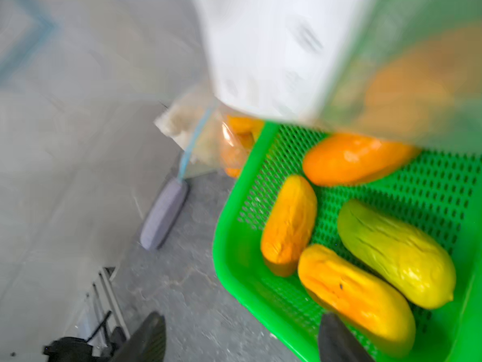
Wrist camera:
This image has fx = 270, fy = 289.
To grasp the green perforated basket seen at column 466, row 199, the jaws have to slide right.
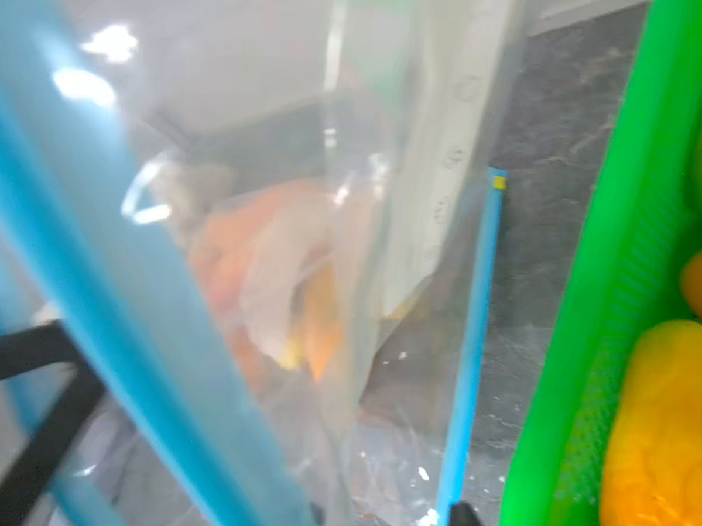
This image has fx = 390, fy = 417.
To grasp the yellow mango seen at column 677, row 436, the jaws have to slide right.
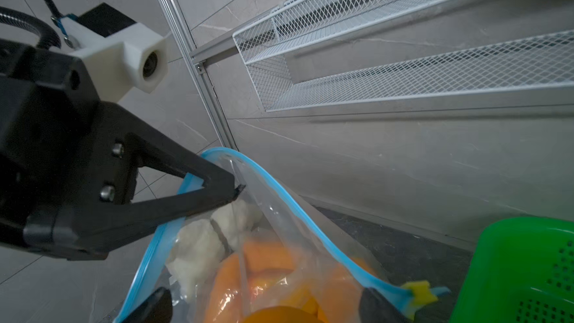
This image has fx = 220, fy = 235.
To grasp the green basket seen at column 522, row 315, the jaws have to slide right.
